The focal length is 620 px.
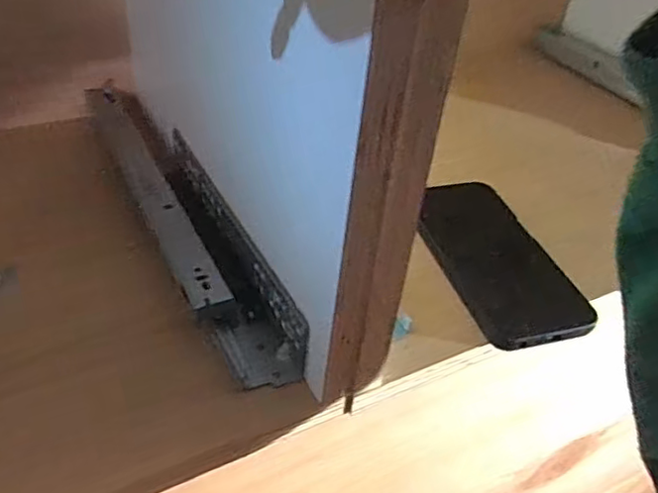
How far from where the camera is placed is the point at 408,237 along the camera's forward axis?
298 mm

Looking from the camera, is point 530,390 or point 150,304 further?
point 530,390

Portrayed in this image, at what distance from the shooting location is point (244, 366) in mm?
371

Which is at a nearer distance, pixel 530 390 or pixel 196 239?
pixel 196 239

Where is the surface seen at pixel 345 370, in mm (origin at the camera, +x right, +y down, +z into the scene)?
(9, 69, 347)

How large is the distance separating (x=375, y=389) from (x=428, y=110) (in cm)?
18.5

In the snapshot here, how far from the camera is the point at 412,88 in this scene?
0.800 feet

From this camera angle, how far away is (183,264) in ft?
1.317

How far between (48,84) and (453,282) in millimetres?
387

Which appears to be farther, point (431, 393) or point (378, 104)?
point (431, 393)

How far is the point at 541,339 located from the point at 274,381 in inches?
6.82

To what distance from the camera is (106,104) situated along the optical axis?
55.7cm

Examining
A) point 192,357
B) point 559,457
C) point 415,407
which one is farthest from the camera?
point 559,457

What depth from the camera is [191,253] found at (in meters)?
0.409

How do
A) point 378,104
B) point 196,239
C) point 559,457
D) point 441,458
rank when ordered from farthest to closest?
1. point 559,457
2. point 441,458
3. point 196,239
4. point 378,104

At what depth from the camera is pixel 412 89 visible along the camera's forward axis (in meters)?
0.244

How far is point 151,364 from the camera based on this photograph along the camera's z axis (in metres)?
0.365

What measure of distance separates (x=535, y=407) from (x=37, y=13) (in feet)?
1.854

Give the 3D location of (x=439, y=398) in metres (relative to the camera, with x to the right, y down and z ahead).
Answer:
(0.086, 0.118, 0.486)

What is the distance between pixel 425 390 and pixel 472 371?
0.047 metres

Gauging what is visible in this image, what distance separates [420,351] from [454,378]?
107 mm

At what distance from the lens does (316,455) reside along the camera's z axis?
43.0 cm

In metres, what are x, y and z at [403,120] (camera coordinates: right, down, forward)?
(0.030, -0.051, 0.253)
